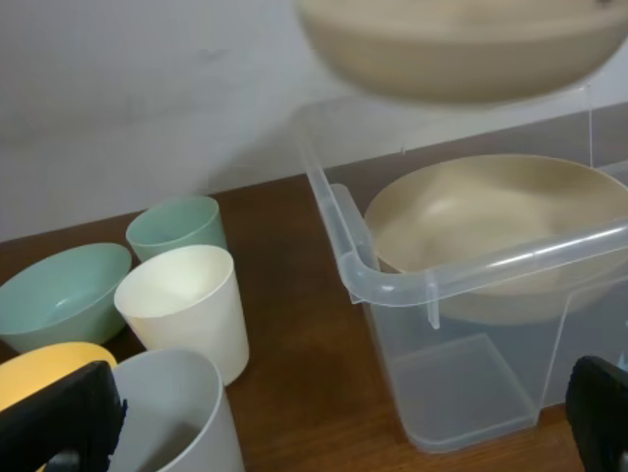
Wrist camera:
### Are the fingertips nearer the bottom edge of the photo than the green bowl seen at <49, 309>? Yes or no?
Yes.

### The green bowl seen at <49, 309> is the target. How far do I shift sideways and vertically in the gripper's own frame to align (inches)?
The in-plane displacement from the gripper axis to the green bowl seen at <49, 309> amounts to 10.9in to the left and 7.6in down.

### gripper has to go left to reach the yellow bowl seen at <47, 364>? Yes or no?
yes

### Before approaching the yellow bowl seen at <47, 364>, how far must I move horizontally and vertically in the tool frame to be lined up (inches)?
Aligning the claw with the yellow bowl seen at <47, 364> in the gripper frame takes 8.0in to the left and 6.1in down.

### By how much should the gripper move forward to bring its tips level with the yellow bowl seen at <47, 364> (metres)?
0.168m forward.

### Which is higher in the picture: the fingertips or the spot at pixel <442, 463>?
In the picture, the fingertips appear higher than the spot at pixel <442, 463>.

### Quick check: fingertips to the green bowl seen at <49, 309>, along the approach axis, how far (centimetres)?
28.0cm forward.

